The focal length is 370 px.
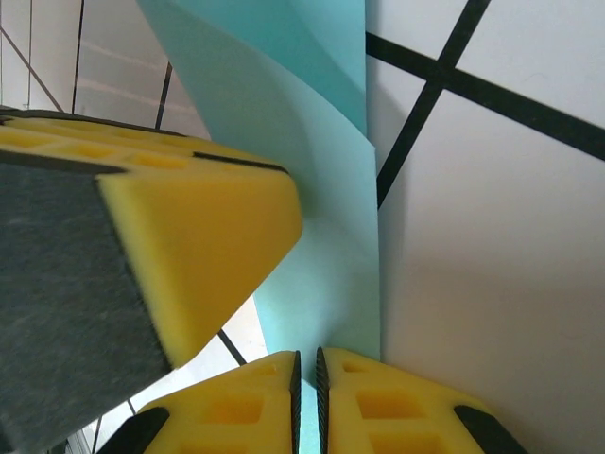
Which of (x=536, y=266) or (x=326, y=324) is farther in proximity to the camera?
(x=326, y=324)

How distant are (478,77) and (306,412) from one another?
89 mm

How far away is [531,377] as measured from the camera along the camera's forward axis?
0.211 ft

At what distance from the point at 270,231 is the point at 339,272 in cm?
2.3

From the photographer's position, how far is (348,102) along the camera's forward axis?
8.3 centimetres

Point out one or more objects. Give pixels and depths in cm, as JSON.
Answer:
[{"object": "paper plane", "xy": [330, 274], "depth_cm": 9.0}]

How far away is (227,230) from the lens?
6.5cm

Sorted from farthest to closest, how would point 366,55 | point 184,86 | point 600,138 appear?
point 184,86, point 366,55, point 600,138

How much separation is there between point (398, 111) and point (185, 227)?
48 mm

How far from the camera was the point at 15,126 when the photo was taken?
0.257ft

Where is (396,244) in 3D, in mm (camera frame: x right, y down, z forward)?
(20, 3, 80)

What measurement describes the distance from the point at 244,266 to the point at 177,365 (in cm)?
2.1

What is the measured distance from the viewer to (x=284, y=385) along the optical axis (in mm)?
71

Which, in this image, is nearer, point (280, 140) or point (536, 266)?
point (536, 266)

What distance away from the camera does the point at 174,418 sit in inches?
2.40

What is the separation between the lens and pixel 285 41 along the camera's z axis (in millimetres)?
93

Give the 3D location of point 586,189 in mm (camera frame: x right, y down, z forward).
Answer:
(44, -6, 57)

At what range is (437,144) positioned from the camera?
0.072 metres
